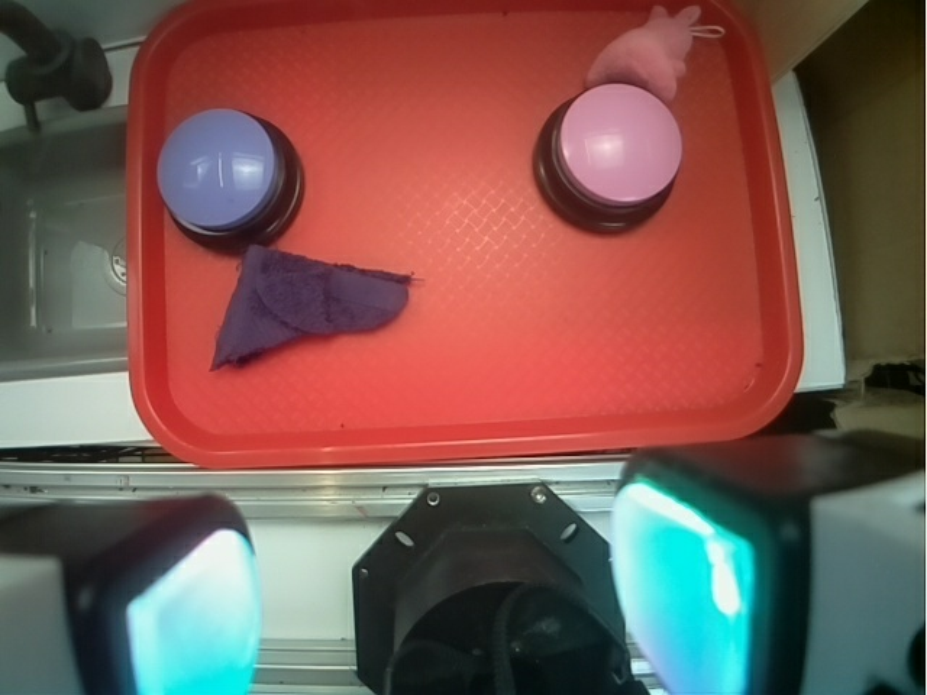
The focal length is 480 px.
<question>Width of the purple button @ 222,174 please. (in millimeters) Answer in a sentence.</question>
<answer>The real width of the purple button @ 222,174 is roughly 70 millimetres.</answer>
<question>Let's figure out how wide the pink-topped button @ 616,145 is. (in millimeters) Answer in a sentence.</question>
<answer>The real width of the pink-topped button @ 616,145 is roughly 69 millimetres.</answer>
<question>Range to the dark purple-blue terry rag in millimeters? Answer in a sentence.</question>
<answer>Along the camera's viewing axis, the dark purple-blue terry rag is 266 millimetres out.</answer>
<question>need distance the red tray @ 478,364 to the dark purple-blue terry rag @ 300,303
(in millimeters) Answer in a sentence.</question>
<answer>The 3D distance between the red tray and the dark purple-blue terry rag comes to 109 millimetres.</answer>
